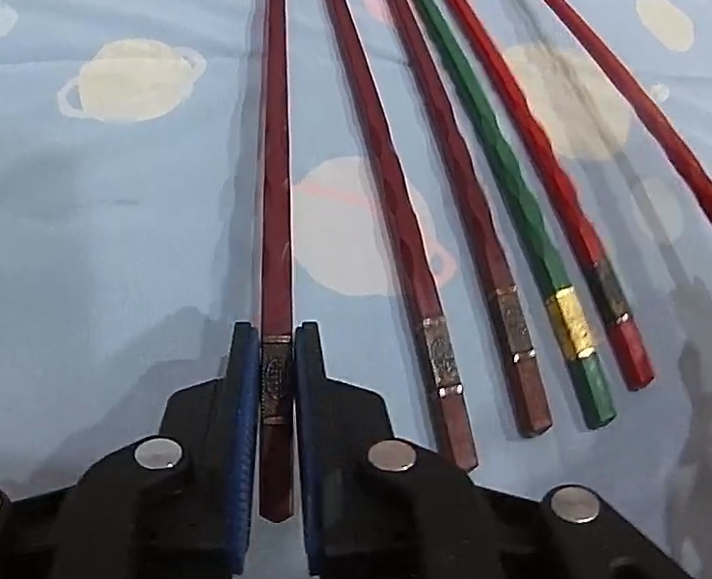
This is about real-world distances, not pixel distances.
Going straight from point (x=669, y=524) to point (x=323, y=119) covers 16.2 centimeters.
Of point (x=232, y=221) and point (x=613, y=243), the one farther from the camera is point (x=613, y=243).
Along the camera's viewing axis, point (x=323, y=119) is 17.0 centimeters out.
